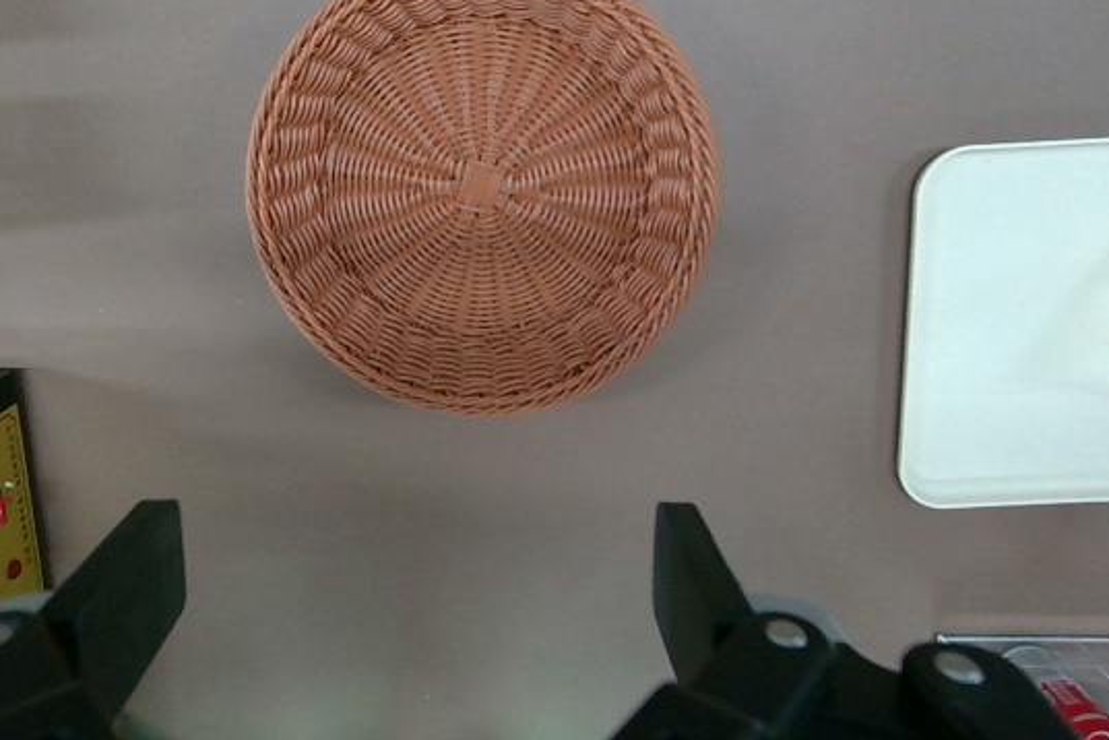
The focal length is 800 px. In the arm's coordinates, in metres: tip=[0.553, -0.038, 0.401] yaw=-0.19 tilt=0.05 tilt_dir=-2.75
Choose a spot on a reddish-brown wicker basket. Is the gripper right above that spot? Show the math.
Reddish-brown wicker basket: at (482, 182)
Where the gripper would land: (487, 223)
Offset right in the picture ≈ -0.004 m
Offset up in the picture ≈ 0.028 m
Picture right, in the arm's axes = (cos(yaw), sin(yaw)) = (cos(-0.19), sin(-0.19)) = (0.982, -0.189)
Picture up, in the arm's axes = (-sin(yaw), cos(yaw)) = (0.189, 0.982)
Move = offset right × picture right + offset up × picture up = -0.004 × (0.982, -0.189) + 0.028 × (0.189, 0.982) = (0.001, 0.028) m
New position = tip + move = (0.553, -0.038) + (0.001, 0.028) = (0.554, -0.010) m
Distance to move = √(0.001² + 0.028²) = 0.028 m
Lined up (within 0.02 m)? 0.028 ≥ 0.02, so no
